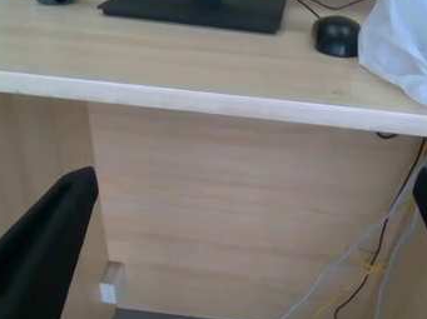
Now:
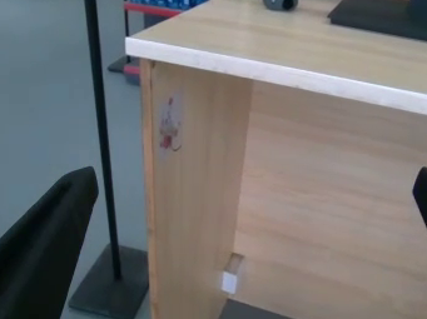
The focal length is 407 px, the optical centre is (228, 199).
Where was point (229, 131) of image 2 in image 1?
[55, 139]
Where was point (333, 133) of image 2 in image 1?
[176, 126]
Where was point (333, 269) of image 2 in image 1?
[210, 261]
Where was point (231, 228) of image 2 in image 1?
[95, 237]
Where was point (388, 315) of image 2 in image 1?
[271, 296]
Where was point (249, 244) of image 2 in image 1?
[123, 250]
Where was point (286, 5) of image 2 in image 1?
out of view
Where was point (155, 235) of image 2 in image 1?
out of view
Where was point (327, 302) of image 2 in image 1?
[212, 293]
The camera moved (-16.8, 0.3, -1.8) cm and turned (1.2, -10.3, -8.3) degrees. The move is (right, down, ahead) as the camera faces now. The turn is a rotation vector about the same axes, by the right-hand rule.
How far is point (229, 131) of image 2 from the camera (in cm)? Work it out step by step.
Match in image 1: (55, 139)
Lens distortion: small
Corrected for the turn = (55, 139) rotated by (-1.2, 10.3, 8.3) degrees = (145, 133)
Disparity in x = 145 - 229 = -84 px
Pixels from centre = 145 - 228 = -83 px
Depth = (focal length · move right - pixels from centre · move ahead) / disparity = (407 · (-16.8) - (-83) · (-1.8)) / (-84) = (-6837.6 - 149.4) / (-84) = -6987 / (-84) = 83.2 cm
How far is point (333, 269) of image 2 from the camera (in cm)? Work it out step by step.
Match in image 1: (210, 261)
Lens distortion: small
Corrected for the turn = (210, 261) rotated by (-1.2, 10.3, 8.3) degrees = (274, 272)
Disparity in x = 274 - 333 = -59 px
Pixels from centre = 274 - 228 = 46 px
Depth = (focal length · move right - pixels from centre · move ahead) / disparity = (407 · (-16.8) - 46 · (-1.8)) / (-59) = (-6837.6 - (-82.8)) / (-59) = -6754.8 / (-59) = 114.5 cm
